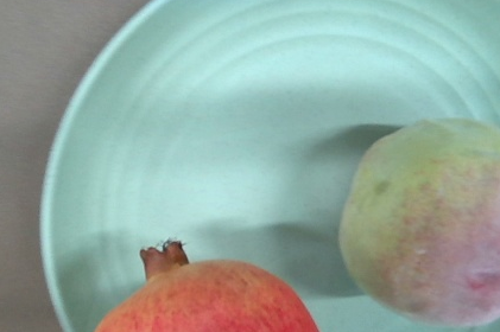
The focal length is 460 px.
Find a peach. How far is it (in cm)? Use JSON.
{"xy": [456, 214], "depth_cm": 14.1}
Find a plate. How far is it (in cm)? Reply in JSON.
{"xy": [219, 125], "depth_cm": 18.9}
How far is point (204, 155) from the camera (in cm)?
19.2
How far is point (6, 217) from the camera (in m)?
0.197
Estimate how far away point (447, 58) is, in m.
0.186
